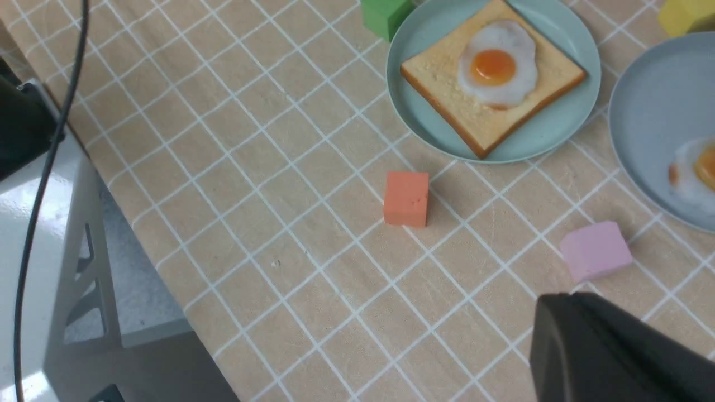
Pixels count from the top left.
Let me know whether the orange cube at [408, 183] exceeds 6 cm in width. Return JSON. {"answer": false}
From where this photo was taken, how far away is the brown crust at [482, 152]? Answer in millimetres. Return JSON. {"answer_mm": 431}
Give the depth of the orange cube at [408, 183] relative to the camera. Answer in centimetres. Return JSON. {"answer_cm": 40.9}
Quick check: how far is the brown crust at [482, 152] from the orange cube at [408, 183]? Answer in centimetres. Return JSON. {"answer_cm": 7.4}
